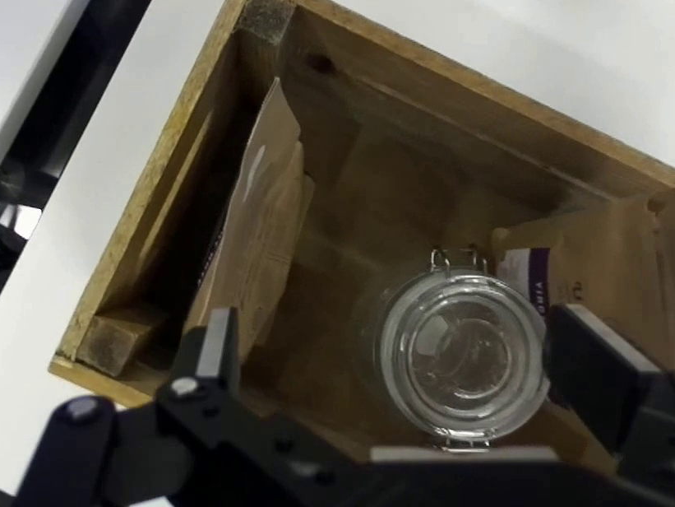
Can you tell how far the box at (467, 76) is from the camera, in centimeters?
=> I'd estimate 28.6 centimeters.
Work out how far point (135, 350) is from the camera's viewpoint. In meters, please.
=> Close to 0.267 meters.
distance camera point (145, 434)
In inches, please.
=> Around 4.1 inches.
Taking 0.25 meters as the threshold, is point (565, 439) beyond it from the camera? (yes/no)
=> Yes.
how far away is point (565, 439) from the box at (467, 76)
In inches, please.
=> ~11.4 inches
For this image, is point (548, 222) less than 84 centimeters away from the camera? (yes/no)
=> Yes.
